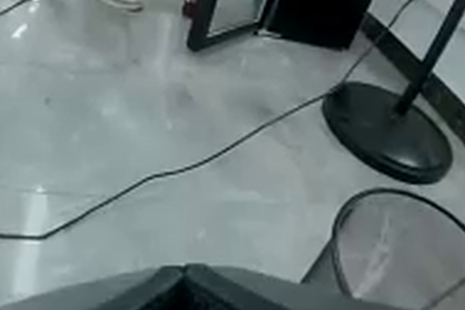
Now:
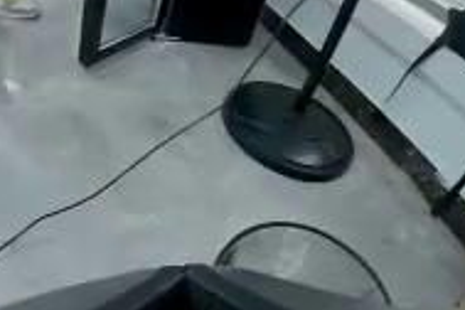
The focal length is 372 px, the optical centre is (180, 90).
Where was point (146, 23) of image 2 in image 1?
[250, 18]
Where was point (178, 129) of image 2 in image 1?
[278, 116]
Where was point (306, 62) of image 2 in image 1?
[406, 71]
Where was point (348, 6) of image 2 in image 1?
[452, 17]
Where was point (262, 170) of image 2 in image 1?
[359, 165]
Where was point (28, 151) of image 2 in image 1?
[137, 119]
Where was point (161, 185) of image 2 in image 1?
[262, 166]
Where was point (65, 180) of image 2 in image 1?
[171, 149]
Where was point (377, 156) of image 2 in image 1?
out of view
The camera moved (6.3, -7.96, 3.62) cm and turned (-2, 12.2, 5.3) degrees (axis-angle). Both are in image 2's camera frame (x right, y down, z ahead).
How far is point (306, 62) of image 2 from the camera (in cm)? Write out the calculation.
In image 1: (406, 71)
Lens distortion: too large to triangulate
Estimated depth: about 147.7 cm
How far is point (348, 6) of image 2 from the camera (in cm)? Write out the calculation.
In image 1: (452, 17)
Lens distortion: too large to triangulate
Estimated depth: about 87.0 cm
